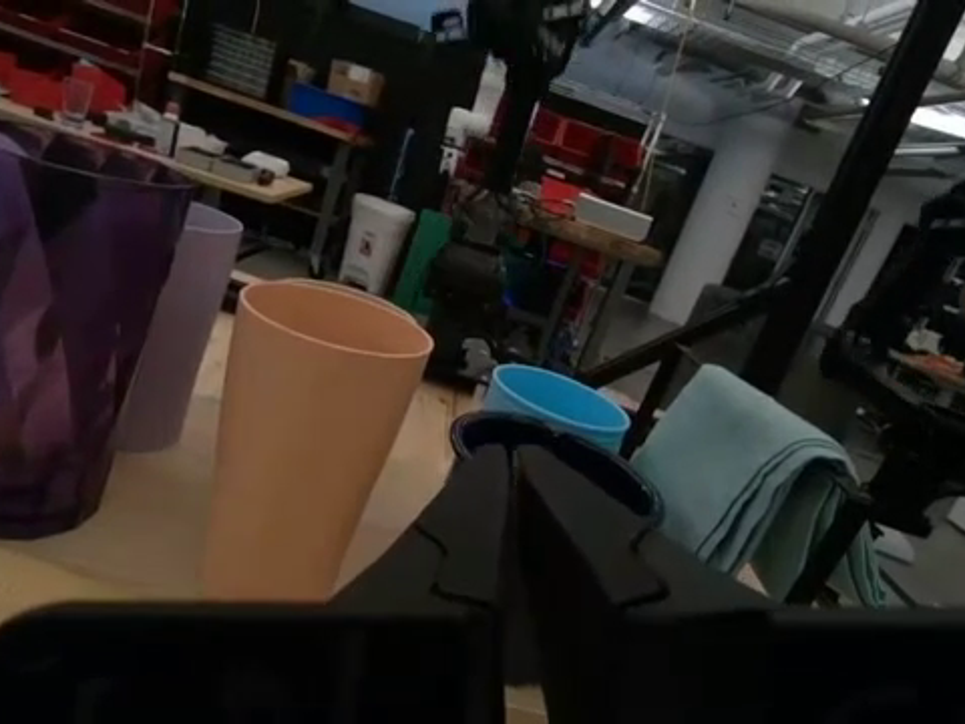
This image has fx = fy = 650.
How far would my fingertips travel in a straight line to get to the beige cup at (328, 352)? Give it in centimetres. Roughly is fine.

Approximately 15 cm.

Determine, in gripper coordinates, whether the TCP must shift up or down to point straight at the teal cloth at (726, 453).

Down.

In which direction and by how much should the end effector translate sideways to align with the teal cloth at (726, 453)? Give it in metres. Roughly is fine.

Right 0.12 m.

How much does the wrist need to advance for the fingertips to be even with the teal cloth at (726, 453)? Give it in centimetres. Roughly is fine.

Approximately 18 cm.

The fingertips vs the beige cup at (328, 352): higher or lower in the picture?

Lower.

